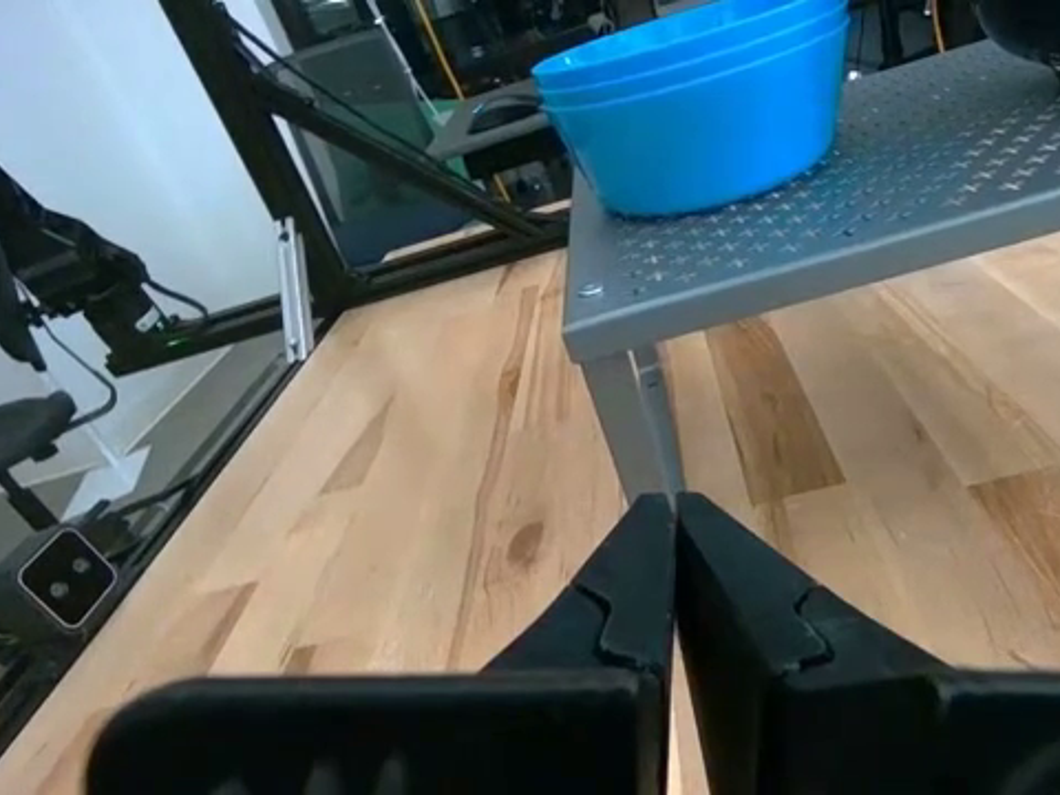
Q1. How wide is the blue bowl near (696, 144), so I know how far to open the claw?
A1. 4.2cm

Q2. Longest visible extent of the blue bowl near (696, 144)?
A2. 9.4cm

